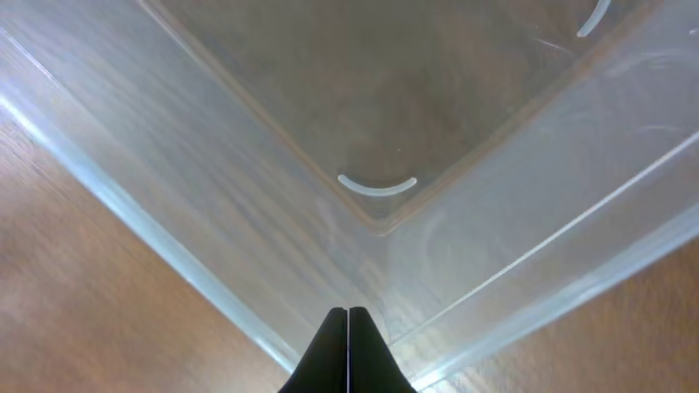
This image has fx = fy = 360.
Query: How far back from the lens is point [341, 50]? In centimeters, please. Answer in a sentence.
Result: The distance from the camera to point [341, 50] comes out to 17cm.
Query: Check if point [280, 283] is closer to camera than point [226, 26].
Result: no
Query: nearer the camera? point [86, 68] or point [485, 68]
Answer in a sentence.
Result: Comparing point [86, 68] with point [485, 68], the nearer to the camera is point [485, 68].
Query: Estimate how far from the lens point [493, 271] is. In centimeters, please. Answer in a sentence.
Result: The camera is separated from point [493, 271] by 18cm.
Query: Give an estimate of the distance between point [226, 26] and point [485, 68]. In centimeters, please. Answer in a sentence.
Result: The actual distance between point [226, 26] and point [485, 68] is close to 12cm.
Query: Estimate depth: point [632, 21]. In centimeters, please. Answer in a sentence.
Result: From the lens, point [632, 21] is about 15cm away.
